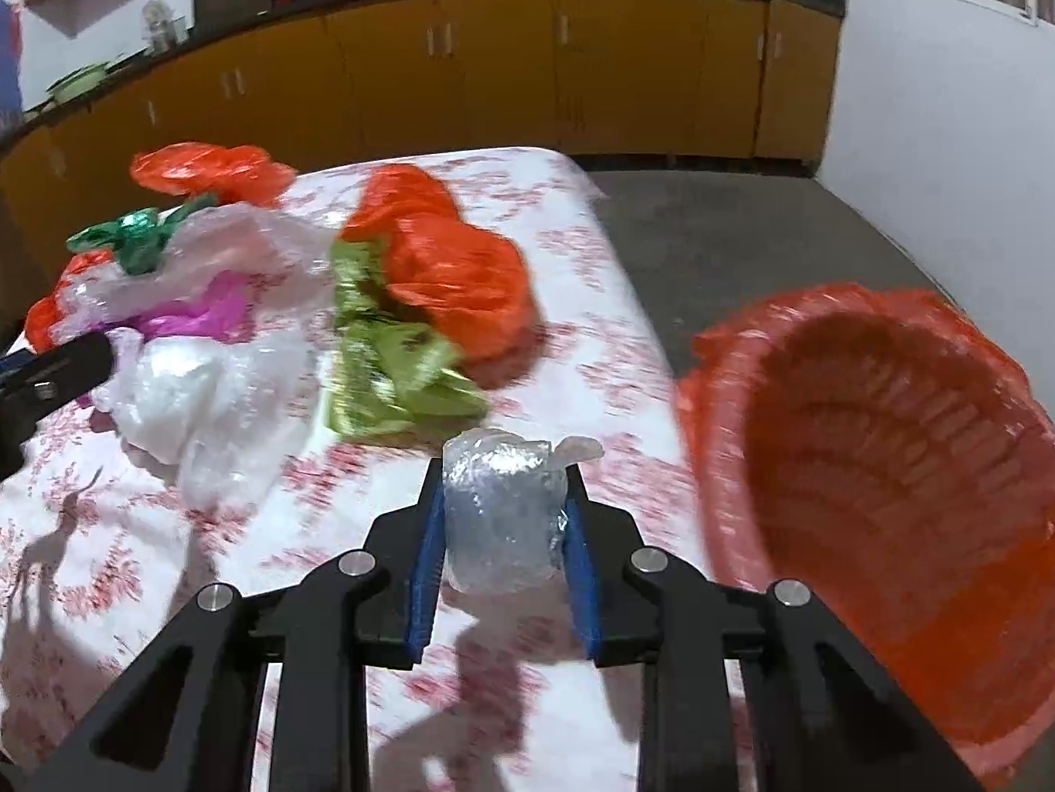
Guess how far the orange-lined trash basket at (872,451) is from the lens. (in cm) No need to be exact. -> 27 centimetres
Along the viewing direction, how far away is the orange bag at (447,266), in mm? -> 200 millimetres
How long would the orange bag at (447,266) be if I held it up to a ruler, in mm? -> 78 millimetres
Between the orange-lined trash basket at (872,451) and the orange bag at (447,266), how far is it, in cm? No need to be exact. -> 33 centimetres
